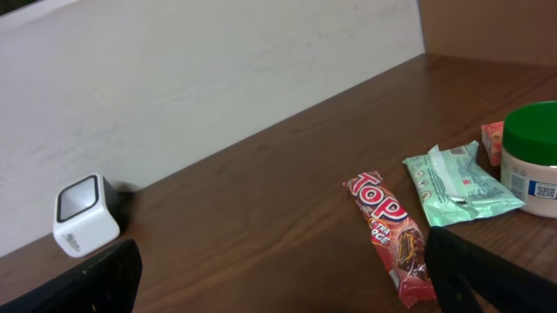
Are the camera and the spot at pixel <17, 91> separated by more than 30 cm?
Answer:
yes
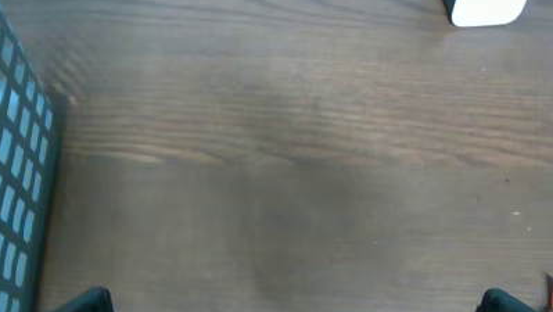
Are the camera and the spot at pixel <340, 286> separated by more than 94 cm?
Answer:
no
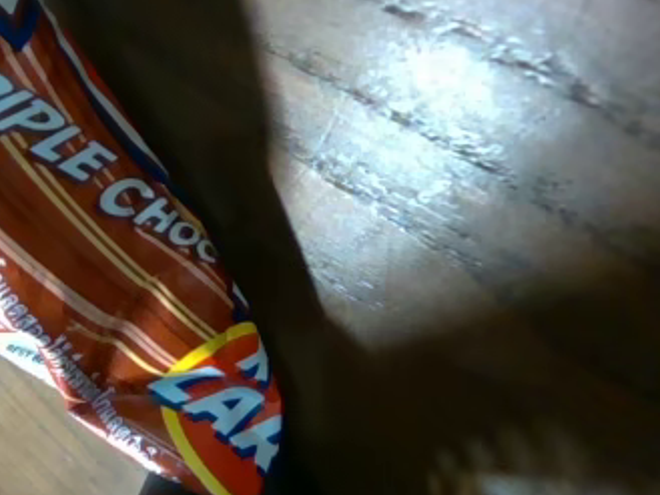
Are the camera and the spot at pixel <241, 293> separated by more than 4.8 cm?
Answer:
yes
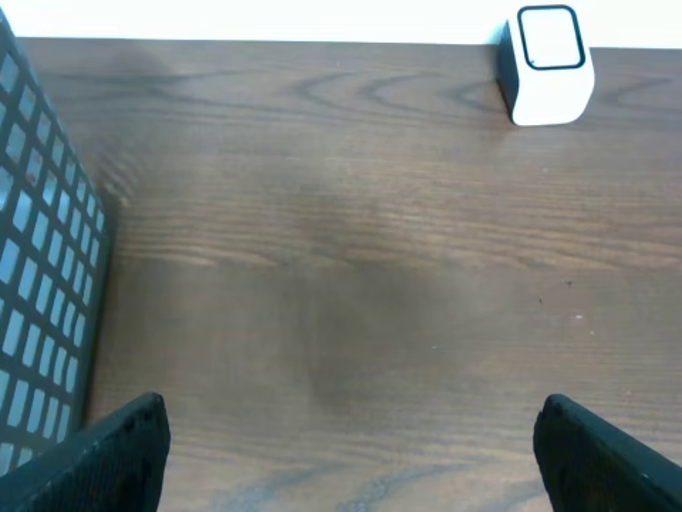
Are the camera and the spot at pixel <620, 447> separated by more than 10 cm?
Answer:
no
